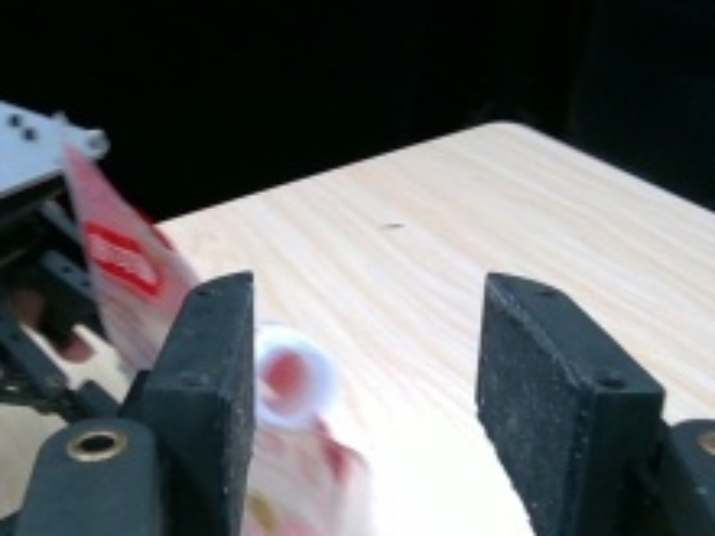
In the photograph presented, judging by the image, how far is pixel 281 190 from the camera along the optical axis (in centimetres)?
60.8

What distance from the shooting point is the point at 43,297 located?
0.943ft

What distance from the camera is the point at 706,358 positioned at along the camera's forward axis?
0.429 metres

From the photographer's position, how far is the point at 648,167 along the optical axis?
62.93 inches

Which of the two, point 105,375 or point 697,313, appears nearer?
point 105,375

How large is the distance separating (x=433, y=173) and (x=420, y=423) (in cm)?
30.0

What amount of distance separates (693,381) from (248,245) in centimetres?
31.2

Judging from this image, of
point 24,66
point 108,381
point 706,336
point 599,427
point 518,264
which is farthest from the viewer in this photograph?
point 24,66

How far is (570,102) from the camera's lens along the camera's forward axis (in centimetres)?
158.3

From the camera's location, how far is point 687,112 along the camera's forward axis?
1.526m

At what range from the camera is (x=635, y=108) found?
1552 millimetres

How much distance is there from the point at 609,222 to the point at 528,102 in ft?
3.657

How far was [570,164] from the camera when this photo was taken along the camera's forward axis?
646 millimetres

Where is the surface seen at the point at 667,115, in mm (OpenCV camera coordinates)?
(650, -321, 1539)

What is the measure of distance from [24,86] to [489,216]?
83.4cm

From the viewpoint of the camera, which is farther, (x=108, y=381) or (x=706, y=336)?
(x=706, y=336)

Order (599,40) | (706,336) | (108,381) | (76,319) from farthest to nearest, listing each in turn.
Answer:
(599,40) → (706,336) → (108,381) → (76,319)

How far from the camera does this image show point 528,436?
0.284ft

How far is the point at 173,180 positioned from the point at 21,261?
1063 millimetres

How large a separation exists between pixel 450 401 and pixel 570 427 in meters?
0.331

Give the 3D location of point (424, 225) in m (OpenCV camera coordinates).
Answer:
(0.051, -0.033, 0.558)

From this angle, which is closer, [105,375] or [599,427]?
[599,427]

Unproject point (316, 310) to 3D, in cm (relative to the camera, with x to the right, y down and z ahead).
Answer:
(-2.8, 2.8, 46.9)
